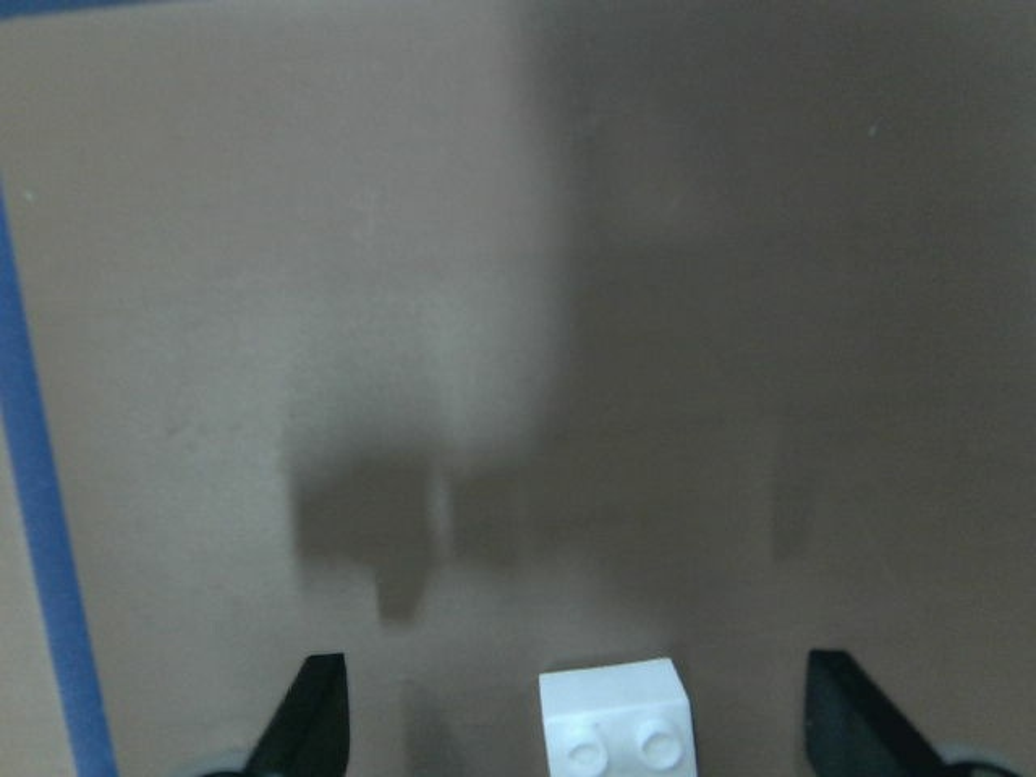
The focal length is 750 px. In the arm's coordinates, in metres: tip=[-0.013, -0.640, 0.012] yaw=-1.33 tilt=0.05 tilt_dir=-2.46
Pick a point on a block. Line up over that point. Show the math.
Block: pixel (617, 721)
Going straight down, the gripper lands at: (574, 628)
Gap right in the picture ~ 0.009 m
Gap up in the picture ~ -0.014 m
Picture right, in the arm's axes = (cos(yaw), sin(yaw)) = (cos(-1.33), sin(-1.33)) = (0.238, -0.971)
Picture up, in the arm's axes = (-sin(yaw), cos(yaw)) = (0.971, 0.238)
Move = gap right * picture right + gap up * picture up = 0.009 * (0.238, -0.971) + (-0.014) * (0.971, 0.238) = (-0.011, -0.012) m
New position = tip + move = (-0.013, -0.640) + (-0.011, -0.012) = (-0.024, -0.652) m
Length of the move = sqrt((-0.011)**2 + (-0.012)**2) = 0.016 m
Lined up before moving (within 0.02 m)? 0.016 < 0.02, so yes
